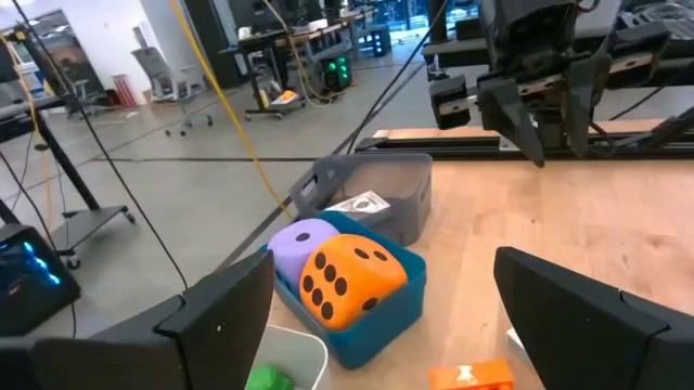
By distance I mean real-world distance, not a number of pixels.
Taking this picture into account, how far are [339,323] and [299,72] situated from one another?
455.1cm

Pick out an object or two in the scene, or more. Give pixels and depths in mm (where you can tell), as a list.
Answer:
- purple die (305, 244)
- orange die (346, 283): 317 mm
- grey bin (381, 190): 620 mm

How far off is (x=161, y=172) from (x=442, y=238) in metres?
3.718

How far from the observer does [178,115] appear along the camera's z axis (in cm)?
548.7

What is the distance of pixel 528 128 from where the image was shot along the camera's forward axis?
28.3cm

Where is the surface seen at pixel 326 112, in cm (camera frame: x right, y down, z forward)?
(-27.2, -102.7, 417.8)

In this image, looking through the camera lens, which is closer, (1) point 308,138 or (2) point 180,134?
(1) point 308,138

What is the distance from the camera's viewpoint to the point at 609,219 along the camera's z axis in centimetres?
45.6

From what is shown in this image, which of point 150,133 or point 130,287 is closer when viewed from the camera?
point 130,287

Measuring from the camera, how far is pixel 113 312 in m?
1.823

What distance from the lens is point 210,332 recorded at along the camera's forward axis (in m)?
0.069

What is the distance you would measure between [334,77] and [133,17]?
3.287 metres

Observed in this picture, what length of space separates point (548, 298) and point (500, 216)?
45.9cm

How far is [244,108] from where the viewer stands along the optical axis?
15.753 ft

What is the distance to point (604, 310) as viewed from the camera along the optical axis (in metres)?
0.066

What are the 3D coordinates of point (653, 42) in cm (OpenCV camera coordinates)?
(23.9, -12.3, 27.4)

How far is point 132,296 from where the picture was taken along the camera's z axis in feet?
6.264

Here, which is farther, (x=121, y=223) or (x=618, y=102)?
(x=121, y=223)
